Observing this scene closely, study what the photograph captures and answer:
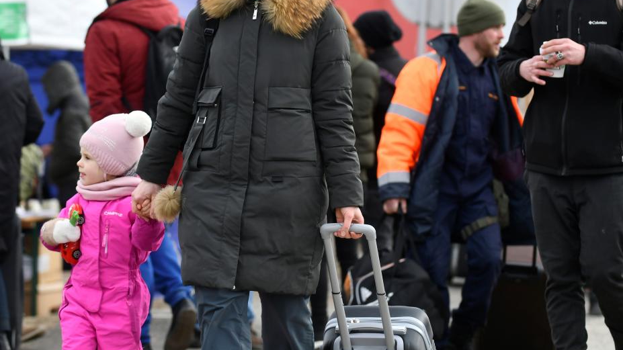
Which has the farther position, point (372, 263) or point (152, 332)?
point (152, 332)

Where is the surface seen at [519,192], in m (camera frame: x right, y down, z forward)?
(1.03, 0.09, 14.93)

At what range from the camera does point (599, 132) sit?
11781mm

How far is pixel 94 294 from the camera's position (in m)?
11.1

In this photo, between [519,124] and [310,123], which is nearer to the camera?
[310,123]

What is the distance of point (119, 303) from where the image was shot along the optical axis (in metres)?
11.1

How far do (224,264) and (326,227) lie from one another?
408 mm

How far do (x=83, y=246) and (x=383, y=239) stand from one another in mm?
5750

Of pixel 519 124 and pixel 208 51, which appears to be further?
pixel 519 124

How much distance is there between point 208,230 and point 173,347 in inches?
226

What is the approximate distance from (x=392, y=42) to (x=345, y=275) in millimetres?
1980

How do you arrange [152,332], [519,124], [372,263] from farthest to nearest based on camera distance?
[152,332], [519,124], [372,263]

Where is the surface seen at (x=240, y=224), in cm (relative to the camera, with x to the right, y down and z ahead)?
(-24, 17, 1011)

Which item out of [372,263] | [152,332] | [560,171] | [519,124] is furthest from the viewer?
[152,332]

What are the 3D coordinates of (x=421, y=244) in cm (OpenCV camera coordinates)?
(52, 33, 1437)

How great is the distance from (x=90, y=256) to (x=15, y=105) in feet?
17.1

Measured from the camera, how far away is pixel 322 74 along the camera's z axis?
1037 centimetres

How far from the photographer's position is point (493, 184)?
48.3 ft

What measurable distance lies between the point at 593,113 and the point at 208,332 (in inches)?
87.9

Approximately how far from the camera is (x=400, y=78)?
1453 cm

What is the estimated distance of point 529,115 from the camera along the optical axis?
12243 millimetres

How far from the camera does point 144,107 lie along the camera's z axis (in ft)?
52.4

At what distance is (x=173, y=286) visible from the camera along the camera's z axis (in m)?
16.6
